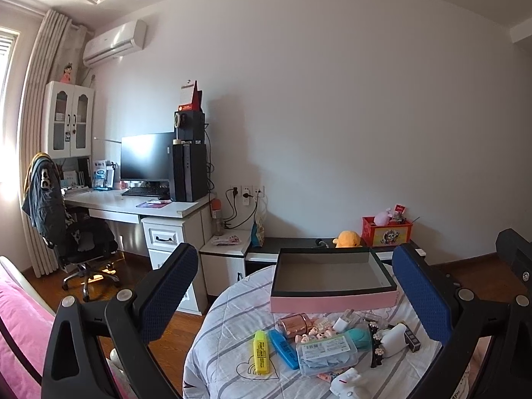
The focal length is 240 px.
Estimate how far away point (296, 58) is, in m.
1.60
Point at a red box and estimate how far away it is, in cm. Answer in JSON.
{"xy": [392, 234], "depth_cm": 148.0}
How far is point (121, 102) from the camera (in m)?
1.66
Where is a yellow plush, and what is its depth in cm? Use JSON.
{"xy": [348, 238], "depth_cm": 141.9}
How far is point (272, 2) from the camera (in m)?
1.55
